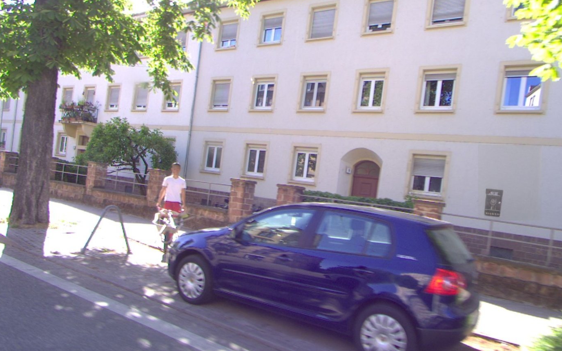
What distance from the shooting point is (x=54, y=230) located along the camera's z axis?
8.79m

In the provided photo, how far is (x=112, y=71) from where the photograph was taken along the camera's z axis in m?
12.3

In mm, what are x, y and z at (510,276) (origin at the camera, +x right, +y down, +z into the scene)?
(4339, 1820, 7223)

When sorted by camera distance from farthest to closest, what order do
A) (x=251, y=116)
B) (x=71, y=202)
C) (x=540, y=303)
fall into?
1. (x=251, y=116)
2. (x=71, y=202)
3. (x=540, y=303)

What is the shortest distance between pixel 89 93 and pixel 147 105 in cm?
651

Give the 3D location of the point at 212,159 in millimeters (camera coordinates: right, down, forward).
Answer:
(-3733, -813, 22768)

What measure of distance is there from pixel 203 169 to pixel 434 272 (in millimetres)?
18130

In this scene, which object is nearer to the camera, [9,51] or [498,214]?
[9,51]

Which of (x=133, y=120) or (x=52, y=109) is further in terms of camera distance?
(x=133, y=120)

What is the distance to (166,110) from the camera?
74.9ft

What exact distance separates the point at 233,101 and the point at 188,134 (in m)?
3.17

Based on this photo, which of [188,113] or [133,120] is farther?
[133,120]

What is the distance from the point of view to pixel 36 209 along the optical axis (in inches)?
355

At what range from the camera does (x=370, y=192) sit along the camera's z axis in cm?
1616

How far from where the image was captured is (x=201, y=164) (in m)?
20.9

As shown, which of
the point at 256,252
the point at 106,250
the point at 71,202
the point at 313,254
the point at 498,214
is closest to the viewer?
the point at 313,254

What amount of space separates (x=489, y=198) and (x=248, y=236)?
11032 mm

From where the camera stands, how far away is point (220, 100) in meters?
20.9

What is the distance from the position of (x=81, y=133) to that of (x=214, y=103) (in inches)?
461

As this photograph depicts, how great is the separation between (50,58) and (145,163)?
12.7 meters

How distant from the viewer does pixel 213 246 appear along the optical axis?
5.03 meters

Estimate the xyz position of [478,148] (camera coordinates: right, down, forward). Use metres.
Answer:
(6.71, -0.88, 13.33)

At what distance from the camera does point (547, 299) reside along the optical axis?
22.3 feet
